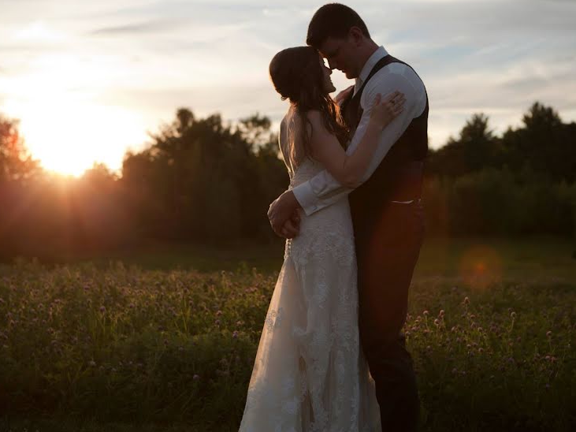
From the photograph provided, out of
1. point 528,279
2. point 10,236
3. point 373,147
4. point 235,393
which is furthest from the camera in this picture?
point 10,236

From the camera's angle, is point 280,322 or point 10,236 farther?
point 10,236

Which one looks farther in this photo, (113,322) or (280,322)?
(113,322)

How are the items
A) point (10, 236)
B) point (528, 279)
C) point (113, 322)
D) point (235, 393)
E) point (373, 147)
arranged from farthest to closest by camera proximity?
point (10, 236) > point (528, 279) > point (113, 322) > point (235, 393) > point (373, 147)

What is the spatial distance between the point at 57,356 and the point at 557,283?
9.51m

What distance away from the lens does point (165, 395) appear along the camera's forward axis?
5.82 m

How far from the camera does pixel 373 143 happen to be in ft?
13.6

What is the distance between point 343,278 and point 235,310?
3130 mm

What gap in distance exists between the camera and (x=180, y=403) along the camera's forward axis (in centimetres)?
581

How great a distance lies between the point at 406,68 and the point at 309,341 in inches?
68.7

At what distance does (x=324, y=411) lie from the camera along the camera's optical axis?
4.45 metres

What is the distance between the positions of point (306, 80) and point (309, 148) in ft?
1.29

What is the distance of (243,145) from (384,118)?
170 feet

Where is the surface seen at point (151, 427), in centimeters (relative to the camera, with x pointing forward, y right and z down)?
(546, -102, 159)

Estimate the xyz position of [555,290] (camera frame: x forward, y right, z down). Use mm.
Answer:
(11874, 4306, 1201)

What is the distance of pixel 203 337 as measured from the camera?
248 inches

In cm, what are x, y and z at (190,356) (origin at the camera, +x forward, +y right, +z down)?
(598, -80, 116)

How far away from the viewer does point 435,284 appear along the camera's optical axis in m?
10.6

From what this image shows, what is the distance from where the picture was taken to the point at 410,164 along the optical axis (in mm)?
4351

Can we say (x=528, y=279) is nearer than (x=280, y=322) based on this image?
No

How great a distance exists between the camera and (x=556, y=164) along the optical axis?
59452 mm

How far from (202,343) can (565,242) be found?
39.4 meters

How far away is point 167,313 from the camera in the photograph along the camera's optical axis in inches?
285
